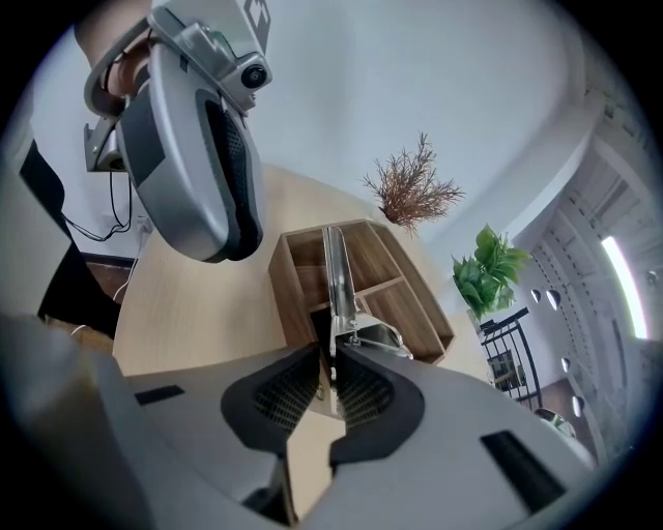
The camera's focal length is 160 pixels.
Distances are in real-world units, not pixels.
<question>From pixel column 464, row 169, how far is pixel column 437, row 179?</question>
<answer>0.190 m</answer>
<question>From pixel column 297, row 252, how far is pixel column 332, row 138?</question>
<answer>0.459 m</answer>
<question>From pixel column 346, row 289, how far is pixel column 295, row 137?</question>
<answer>0.520 m</answer>
<question>How far does pixel column 191, row 253 lie from the point of view of this shot?</question>
<answer>0.045 m</answer>
